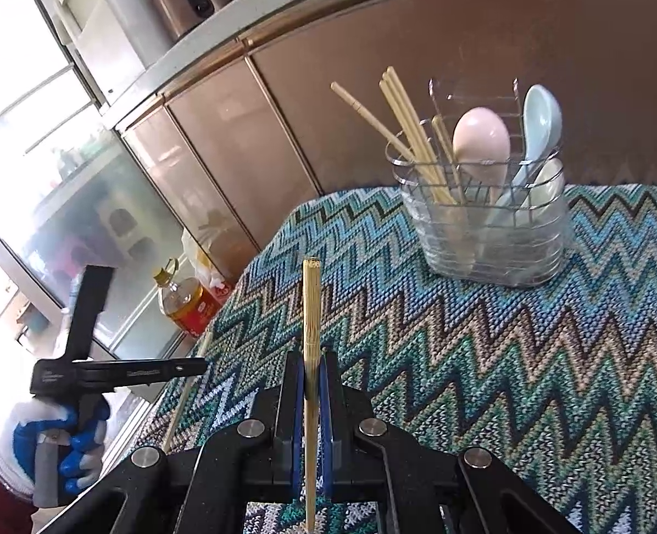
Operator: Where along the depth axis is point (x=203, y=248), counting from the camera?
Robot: 98 cm.
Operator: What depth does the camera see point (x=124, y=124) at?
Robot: 68 cm.
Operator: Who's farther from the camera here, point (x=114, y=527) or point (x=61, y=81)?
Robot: Point (x=61, y=81).
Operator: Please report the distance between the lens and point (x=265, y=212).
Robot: 70 cm.
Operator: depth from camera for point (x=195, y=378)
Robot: 36 cm.
